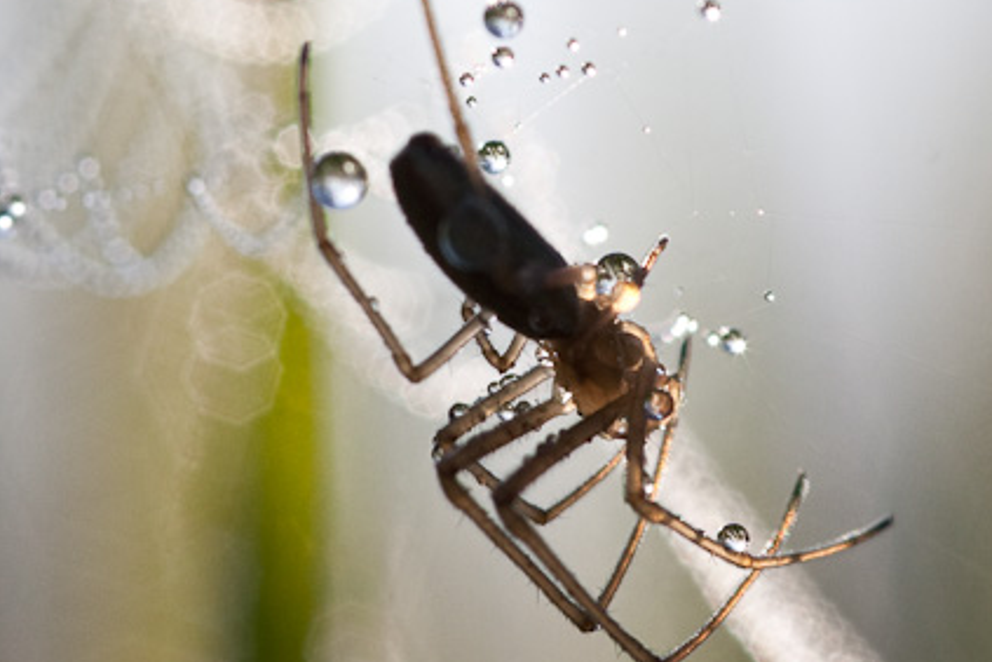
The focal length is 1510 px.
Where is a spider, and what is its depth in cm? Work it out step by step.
Pixel: (564, 367)
Opposite edges: (303, 50), (711, 635)
Apparent span = sqrt((711 - 303)^2 + (635 - 50)^2) = 713 px
Actual span ≈ 1.5 cm
Distance = focal length * actual span / apparent span = 1510 * 1.5 / 713 = 3.2 cm
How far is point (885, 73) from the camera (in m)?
0.04
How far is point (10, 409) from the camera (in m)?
0.05
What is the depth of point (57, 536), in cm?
4.7
